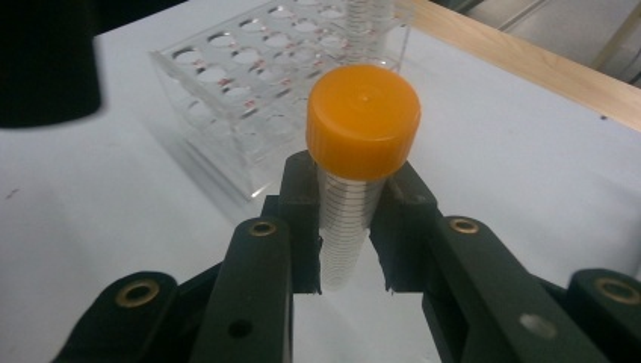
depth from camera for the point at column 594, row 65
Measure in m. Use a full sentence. The point at column 594, row 65 appears at a camera distance of 1.226 m.
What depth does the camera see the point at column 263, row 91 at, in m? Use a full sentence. From the viewpoint of this photo, the point at column 263, row 91 is 0.173 m away.
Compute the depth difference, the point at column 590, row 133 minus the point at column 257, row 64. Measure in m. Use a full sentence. The point at column 590, row 133 sits deeper in the scene than the point at column 257, row 64, by 0.067 m.
